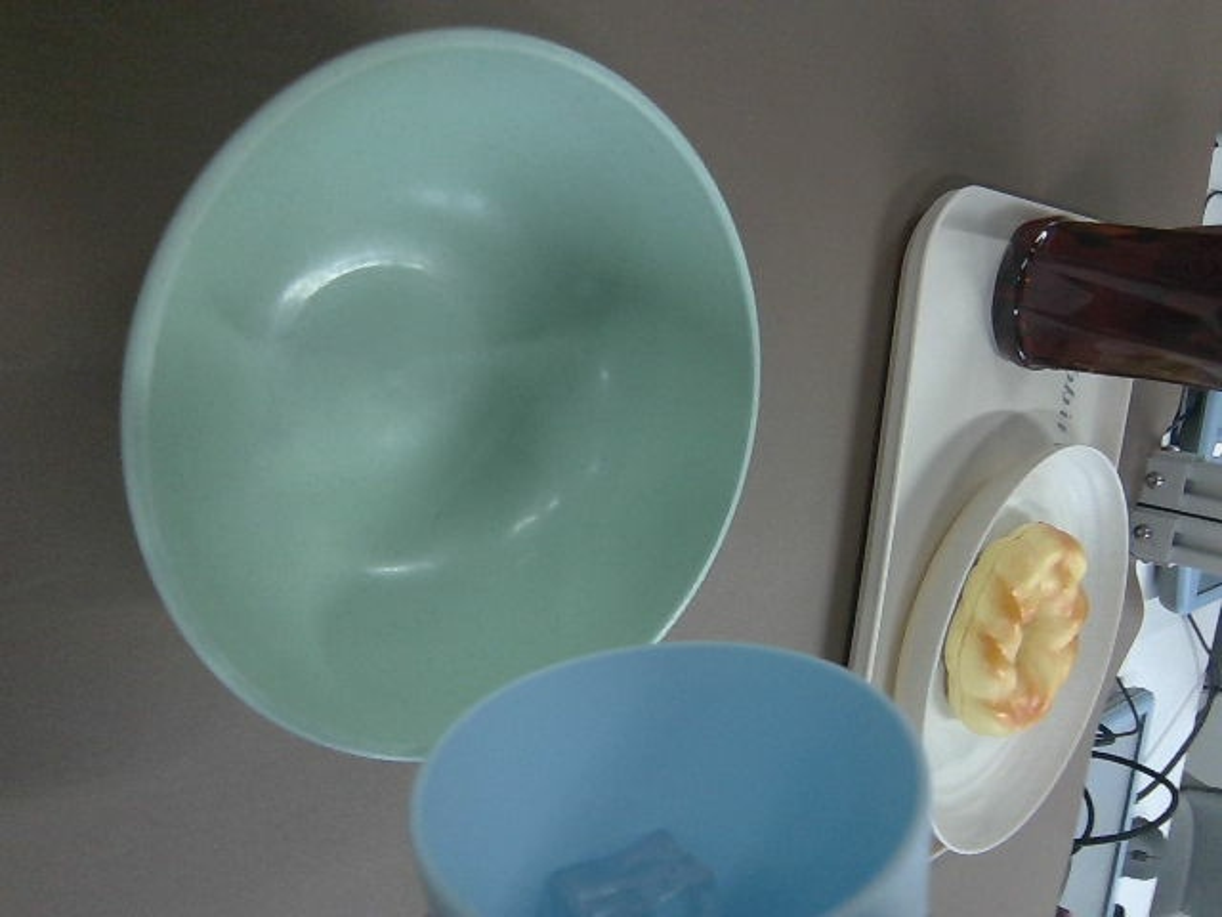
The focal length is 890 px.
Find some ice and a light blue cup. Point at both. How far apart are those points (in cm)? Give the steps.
Ice: at (646, 879), depth ≈ 15.4 cm
Light blue cup: at (778, 768), depth ≈ 15.7 cm
Difference in the image plane ≈ 3.0 cm
Depth difference = 15.7 − 15.4 = 0.3 cm
Distance = √(difference in the image plane² + depth difference²) = √(3.0² + 0.3²) = 3.0 cm
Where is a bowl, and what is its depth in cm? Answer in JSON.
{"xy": [443, 363], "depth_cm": 21.3}
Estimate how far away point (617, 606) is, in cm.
21.0
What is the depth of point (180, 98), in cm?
17.1
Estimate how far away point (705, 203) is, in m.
0.190
